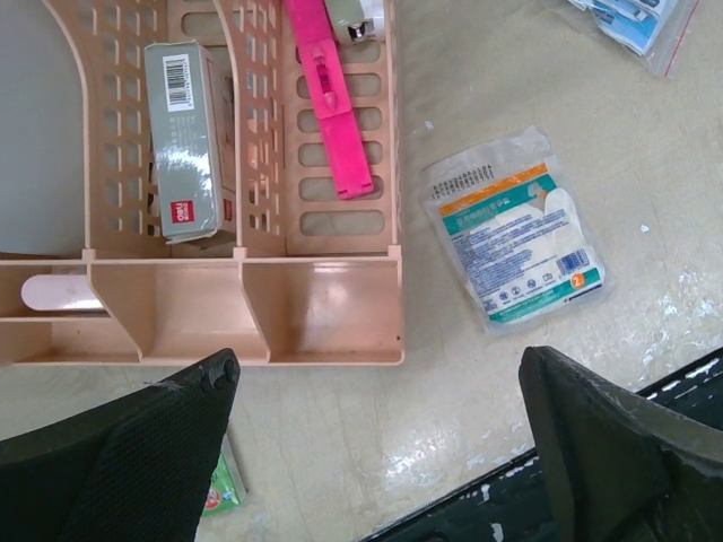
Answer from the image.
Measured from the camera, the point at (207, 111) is twenty-nine centimetres away.
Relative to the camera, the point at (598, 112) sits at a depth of thirty-two centimetres.
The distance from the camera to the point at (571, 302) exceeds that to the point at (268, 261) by seven centimetres.
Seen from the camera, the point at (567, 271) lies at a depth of thirty-one centimetres.
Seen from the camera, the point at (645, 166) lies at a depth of thirty-one centimetres.
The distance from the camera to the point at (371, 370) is thirty-four centimetres.
